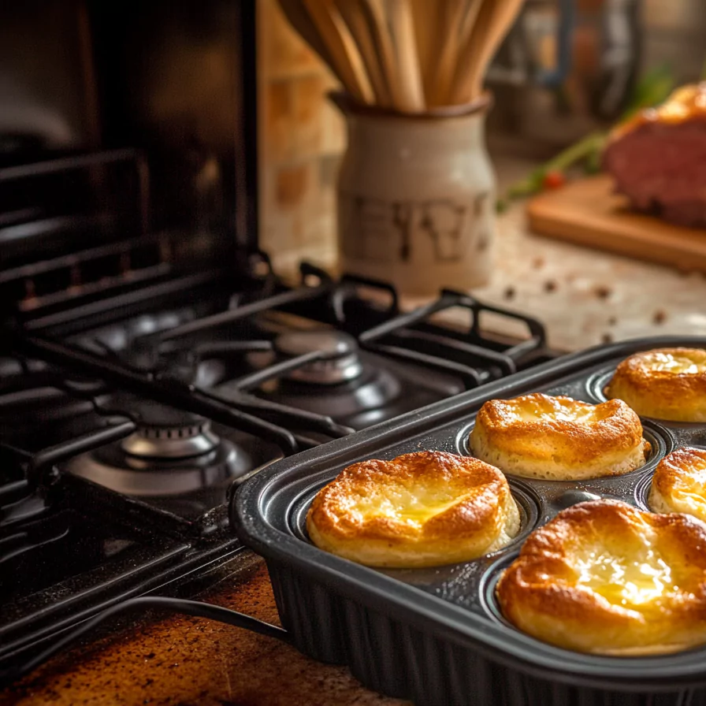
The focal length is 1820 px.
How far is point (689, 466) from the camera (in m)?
0.89
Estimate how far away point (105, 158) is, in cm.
123.2
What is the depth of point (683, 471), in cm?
88.6
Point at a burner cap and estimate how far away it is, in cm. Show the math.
Position in the image: (169, 433)
Edge pixels: (122, 440), (219, 440)
Apparent span = 219 − 122 = 97 px
Physical span ≈ 5.4 cm
Distance = focal length × physical span ÷ apparent span = 1820 × 5.4 ÷ 97 = 101.3 cm
